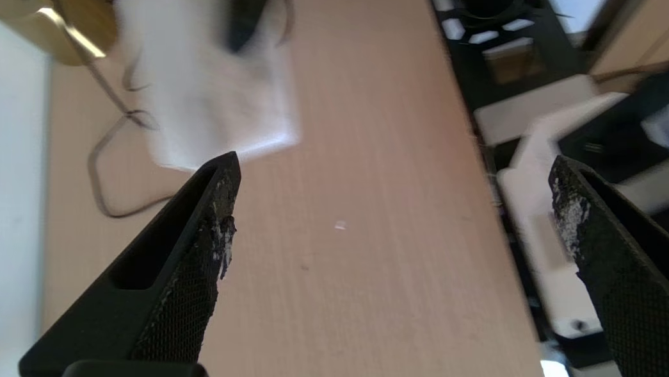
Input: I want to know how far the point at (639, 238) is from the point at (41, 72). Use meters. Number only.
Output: 0.75
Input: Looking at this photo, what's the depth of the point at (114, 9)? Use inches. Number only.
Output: 25
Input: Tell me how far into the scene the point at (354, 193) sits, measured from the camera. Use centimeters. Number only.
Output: 50
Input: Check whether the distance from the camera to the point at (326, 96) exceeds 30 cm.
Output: Yes
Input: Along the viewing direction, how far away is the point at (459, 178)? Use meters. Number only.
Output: 0.49
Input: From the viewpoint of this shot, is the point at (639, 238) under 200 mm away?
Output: Yes
